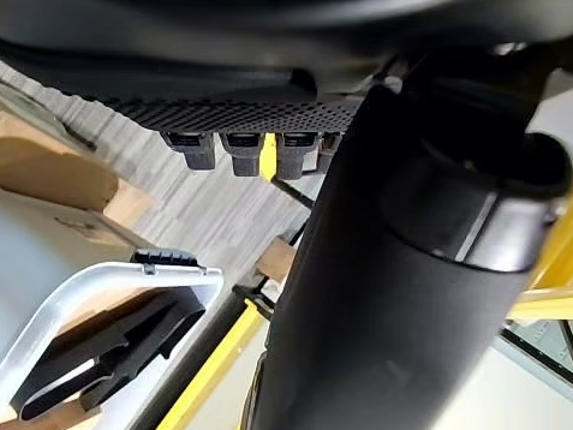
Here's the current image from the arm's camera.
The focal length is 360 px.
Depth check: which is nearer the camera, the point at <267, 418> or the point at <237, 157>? the point at <267, 418>
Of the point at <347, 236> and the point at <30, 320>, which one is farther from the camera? the point at <30, 320>
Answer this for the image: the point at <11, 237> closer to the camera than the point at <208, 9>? no
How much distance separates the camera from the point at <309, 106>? 74 mm
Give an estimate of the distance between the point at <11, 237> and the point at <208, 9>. 479 mm
